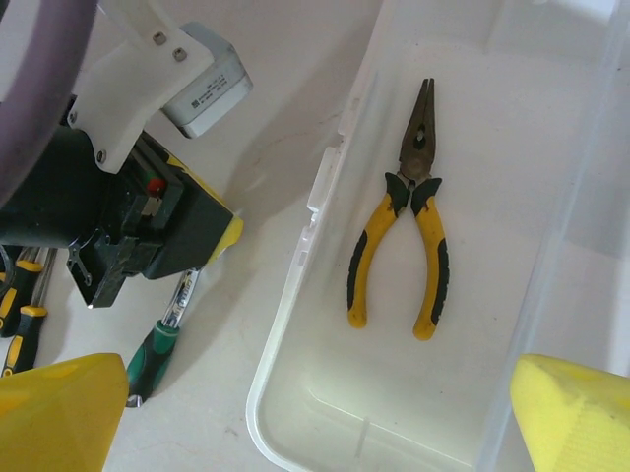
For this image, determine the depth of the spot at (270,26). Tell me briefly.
It's 11 inches away.
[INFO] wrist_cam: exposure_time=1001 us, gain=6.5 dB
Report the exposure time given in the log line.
1001 us
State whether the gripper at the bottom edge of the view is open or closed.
The gripper is open, with its two yellow fingers wide apart.
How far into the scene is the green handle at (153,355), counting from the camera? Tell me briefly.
I'd estimate 10 inches.
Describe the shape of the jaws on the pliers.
The jaws are long and narrow, tapering to a point.
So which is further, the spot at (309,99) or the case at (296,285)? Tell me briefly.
Farther: the spot at (309,99)
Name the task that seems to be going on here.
Sorting hand tools with a plastic bin
